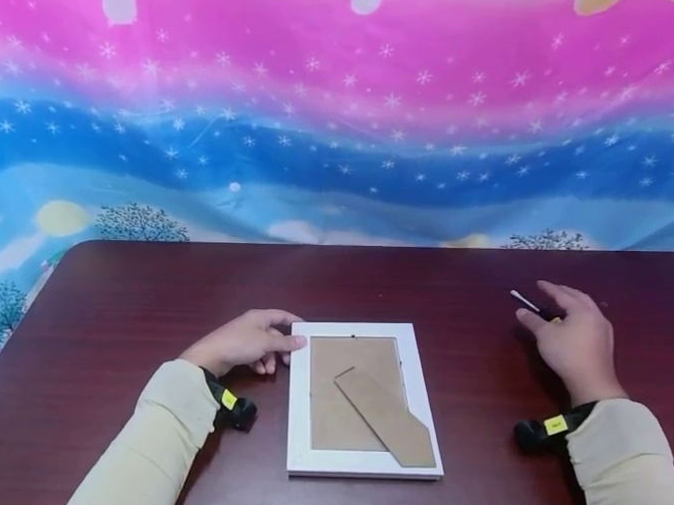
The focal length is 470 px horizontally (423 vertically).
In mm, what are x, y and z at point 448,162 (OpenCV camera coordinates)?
(130, -118, 587)

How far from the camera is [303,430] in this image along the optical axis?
0.477 meters

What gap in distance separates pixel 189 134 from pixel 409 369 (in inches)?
16.06

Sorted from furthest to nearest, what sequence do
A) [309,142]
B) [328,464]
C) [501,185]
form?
[501,185]
[309,142]
[328,464]

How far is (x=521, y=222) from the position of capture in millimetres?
724

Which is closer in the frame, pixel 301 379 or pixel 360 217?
pixel 301 379

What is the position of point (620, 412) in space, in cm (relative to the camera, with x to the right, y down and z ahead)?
(24.9, 15.9, 44.8)

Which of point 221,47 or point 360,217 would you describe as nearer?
point 221,47

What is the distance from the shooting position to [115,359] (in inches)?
21.12

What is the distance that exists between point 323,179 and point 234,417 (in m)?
0.347

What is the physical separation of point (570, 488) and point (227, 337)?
1.222 ft

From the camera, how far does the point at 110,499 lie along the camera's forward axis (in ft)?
1.182

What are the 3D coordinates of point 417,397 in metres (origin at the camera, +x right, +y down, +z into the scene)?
(0.085, 0.175, 0.517)

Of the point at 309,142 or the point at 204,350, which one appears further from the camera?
the point at 309,142

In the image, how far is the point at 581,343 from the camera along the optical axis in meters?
0.514

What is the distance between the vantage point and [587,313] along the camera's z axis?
0.534 m

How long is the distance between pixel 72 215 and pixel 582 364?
697 mm

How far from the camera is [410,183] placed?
615 millimetres

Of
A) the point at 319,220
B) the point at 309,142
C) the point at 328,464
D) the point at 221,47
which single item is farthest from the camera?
the point at 319,220

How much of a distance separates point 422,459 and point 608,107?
473 millimetres

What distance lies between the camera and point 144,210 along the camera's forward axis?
2.230ft

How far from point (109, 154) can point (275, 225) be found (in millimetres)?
252

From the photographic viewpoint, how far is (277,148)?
603 millimetres
